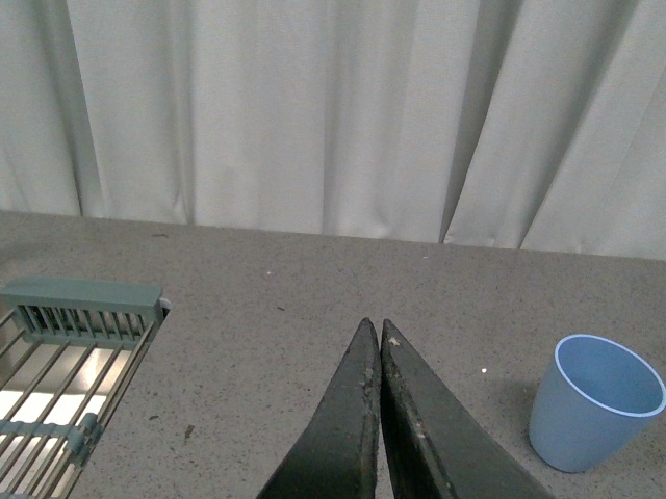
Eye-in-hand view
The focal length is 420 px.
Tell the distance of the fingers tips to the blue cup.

11.3 inches

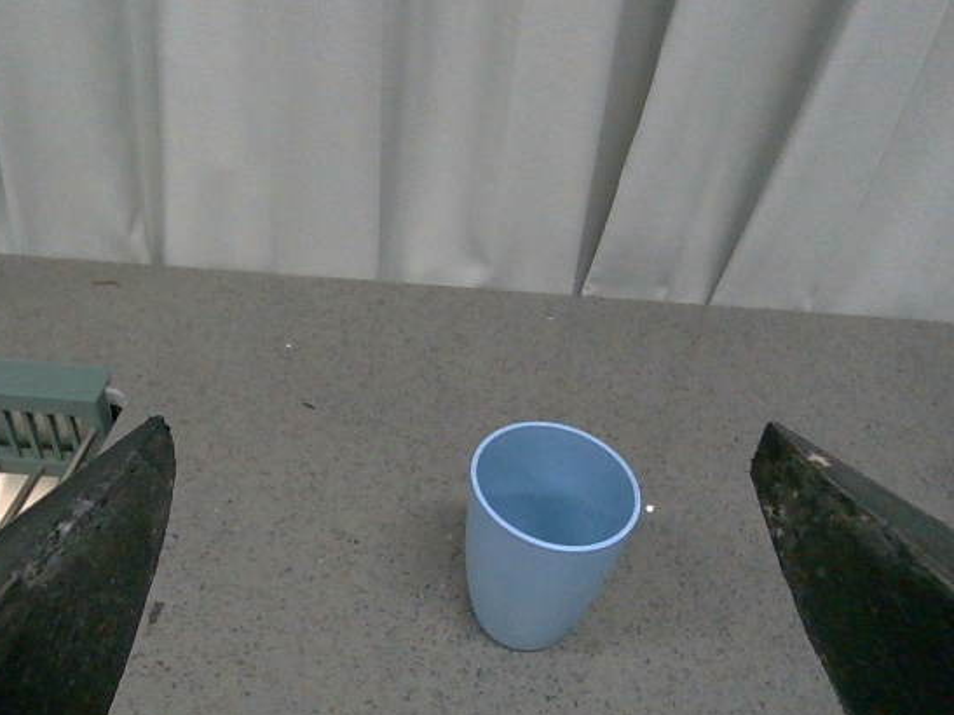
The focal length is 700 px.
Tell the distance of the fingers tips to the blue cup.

11.6 inches

